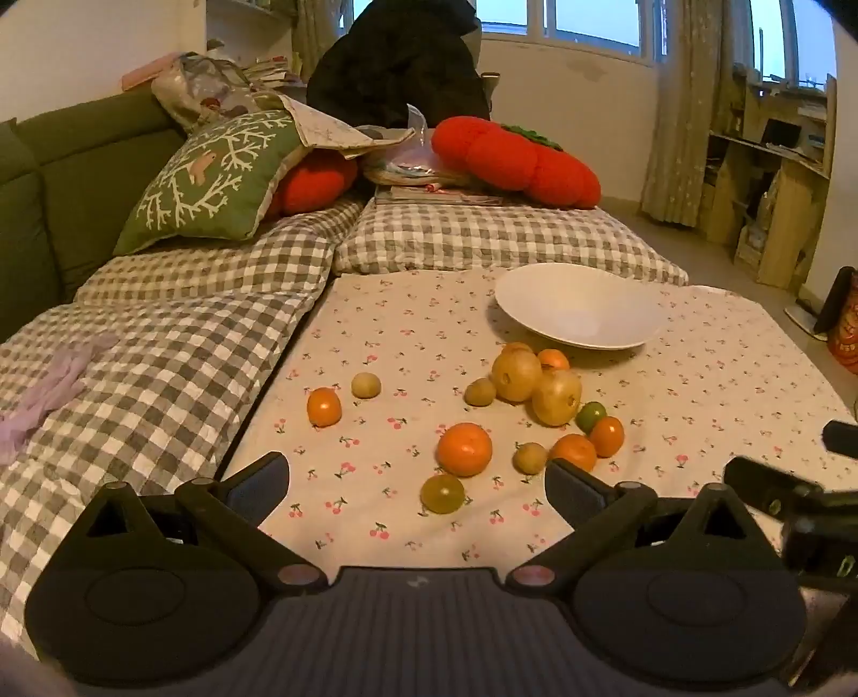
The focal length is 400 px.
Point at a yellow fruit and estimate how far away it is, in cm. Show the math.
Location: (516, 371)
Edge pixels: (501, 398), (528, 350)
Size in pixels = √((528 - 501)² + (398 - 350)²) = 55 px
Physical size ≈ 5.2 cm
Distance from the camera = focal length × physical size / size in pixels = 400 × 5.2 / 55 = 37.8 cm
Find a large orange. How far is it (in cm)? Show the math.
Location: (463, 453)
Edge pixels: (445, 469), (484, 430)
Size in pixels = √((484 - 445)² + (469 - 430)²) = 55 px
Physical size ≈ 4.3 cm
Distance from the camera = focal length × physical size / size in pixels = 400 × 4.3 / 55 = 31.3 cm
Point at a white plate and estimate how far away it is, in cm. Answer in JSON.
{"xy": [570, 303], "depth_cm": 50.6}
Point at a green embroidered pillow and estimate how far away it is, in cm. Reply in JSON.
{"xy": [215, 187], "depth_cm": 51.9}
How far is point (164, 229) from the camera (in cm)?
55.2
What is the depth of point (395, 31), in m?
1.042
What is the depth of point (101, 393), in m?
0.286
